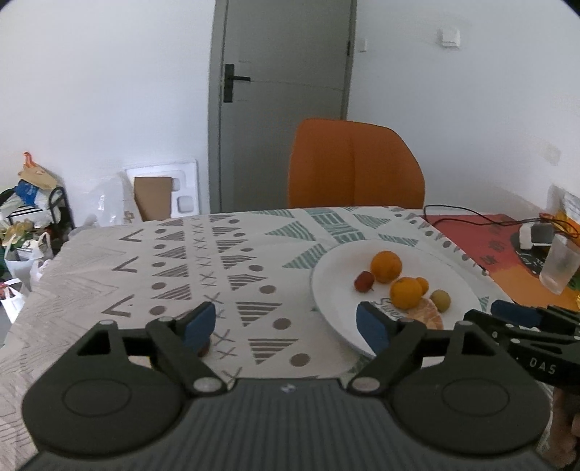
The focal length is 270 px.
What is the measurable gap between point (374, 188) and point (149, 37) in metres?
1.480

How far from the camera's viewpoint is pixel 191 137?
1.450 m

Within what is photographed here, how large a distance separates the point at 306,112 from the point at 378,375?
173.5 cm

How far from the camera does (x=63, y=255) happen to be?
0.332 m

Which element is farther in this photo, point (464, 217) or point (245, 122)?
point (245, 122)

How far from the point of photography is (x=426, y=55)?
35.00 inches

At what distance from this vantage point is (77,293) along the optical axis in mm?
267

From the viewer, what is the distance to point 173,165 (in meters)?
1.480

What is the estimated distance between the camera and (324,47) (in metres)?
1.368

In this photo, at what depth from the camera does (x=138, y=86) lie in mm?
1189

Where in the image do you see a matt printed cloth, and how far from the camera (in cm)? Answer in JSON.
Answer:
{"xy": [109, 254], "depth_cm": 34.8}

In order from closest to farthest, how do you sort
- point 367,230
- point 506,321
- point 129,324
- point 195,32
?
point 506,321 < point 129,324 < point 367,230 < point 195,32

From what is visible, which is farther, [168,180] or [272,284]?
[168,180]

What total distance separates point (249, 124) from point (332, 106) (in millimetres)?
562

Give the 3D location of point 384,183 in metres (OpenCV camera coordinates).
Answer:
(0.310, -0.188, 0.816)

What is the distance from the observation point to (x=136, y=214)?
1427 millimetres

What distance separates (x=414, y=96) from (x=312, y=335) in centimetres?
124.9

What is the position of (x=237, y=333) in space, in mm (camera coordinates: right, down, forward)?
(-51, 92, 259)
